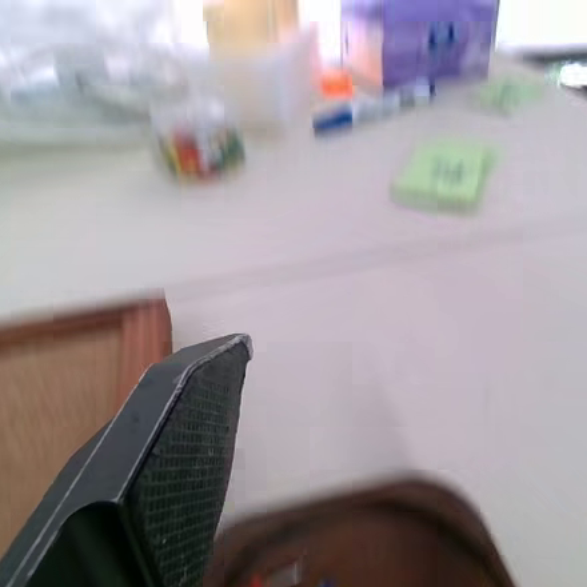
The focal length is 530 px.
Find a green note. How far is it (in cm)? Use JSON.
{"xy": [446, 174], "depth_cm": 34.6}
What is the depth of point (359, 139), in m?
0.40
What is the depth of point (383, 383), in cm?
21.0
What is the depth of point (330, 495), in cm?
16.7
